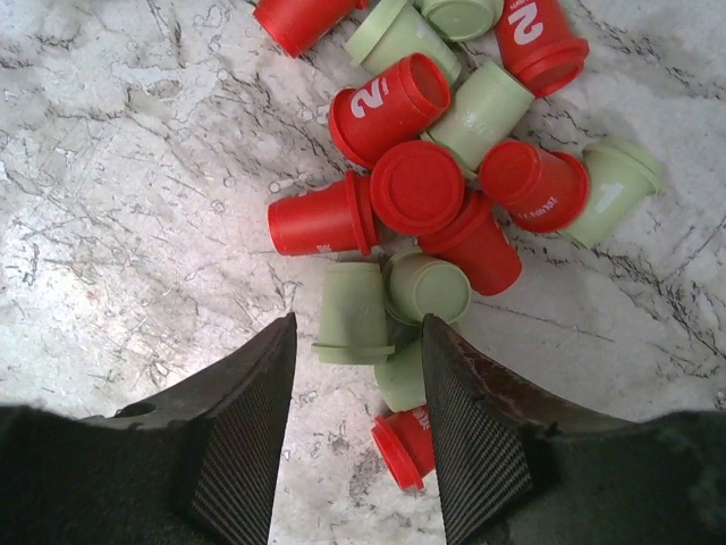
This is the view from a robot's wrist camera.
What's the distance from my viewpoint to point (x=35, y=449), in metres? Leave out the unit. 0.036
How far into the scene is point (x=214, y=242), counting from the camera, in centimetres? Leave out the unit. 20.5
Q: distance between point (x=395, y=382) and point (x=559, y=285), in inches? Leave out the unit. 3.9
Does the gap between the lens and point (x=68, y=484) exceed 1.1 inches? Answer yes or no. yes
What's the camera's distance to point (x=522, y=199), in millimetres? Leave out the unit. 174
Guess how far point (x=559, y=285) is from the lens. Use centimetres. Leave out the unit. 22.3
